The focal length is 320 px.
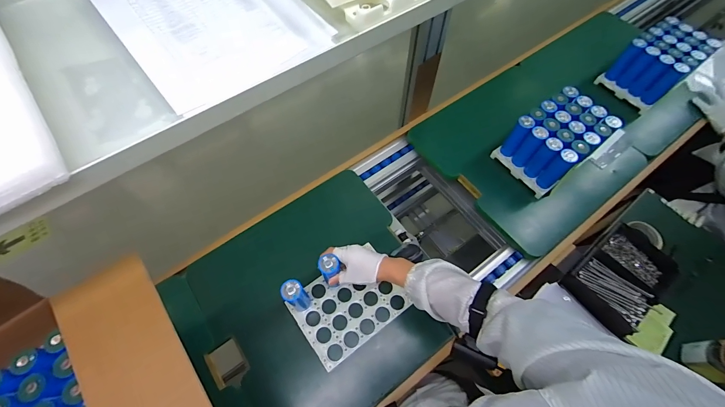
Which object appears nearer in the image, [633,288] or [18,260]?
[633,288]

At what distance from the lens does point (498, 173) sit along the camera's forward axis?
0.896 m

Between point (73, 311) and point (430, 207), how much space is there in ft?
4.003

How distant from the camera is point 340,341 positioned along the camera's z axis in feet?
2.246

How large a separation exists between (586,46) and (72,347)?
58.81 inches

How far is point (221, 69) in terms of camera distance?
32.7 centimetres

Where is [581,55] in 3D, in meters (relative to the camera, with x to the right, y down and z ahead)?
(0.727, -0.492, 1.067)

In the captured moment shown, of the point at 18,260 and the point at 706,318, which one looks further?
the point at 18,260

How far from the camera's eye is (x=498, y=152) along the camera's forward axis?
914 millimetres

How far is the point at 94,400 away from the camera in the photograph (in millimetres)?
457

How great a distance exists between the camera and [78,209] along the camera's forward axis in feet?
6.354

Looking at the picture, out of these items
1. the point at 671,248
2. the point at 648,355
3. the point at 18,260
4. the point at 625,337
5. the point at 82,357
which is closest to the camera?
the point at 648,355

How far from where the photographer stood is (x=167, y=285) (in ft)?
2.388

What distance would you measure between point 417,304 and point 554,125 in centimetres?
57.3

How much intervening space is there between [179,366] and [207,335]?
24.7 centimetres

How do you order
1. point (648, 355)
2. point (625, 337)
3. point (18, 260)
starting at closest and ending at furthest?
point (648, 355) → point (625, 337) → point (18, 260)

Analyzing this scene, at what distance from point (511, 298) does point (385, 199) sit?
958 millimetres

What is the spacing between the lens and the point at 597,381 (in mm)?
269

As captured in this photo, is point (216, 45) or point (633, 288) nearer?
point (216, 45)

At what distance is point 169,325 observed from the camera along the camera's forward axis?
0.507 metres

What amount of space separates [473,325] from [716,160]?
1095mm

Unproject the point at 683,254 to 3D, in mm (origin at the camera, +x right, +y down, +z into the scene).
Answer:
(795, 126, 796)

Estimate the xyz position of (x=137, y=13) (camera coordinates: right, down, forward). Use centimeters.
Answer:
(-23.8, -20.1, 33.9)
